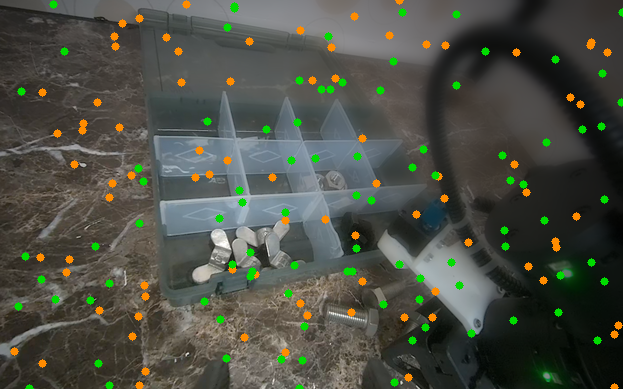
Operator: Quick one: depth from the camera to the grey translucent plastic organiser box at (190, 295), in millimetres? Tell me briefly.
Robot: Depth: 207 mm.
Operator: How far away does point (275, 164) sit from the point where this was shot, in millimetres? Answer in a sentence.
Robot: I'd estimate 341 mm.
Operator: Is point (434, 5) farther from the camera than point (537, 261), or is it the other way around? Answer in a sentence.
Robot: The more distant is point (434, 5).
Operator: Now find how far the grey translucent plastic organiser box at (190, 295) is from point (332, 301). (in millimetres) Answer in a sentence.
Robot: I'd say 147 mm.
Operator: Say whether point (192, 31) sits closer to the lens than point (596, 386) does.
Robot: No
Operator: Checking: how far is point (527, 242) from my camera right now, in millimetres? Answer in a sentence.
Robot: The depth is 138 mm.
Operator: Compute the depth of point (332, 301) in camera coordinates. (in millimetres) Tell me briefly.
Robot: Somewhere near 300 mm.
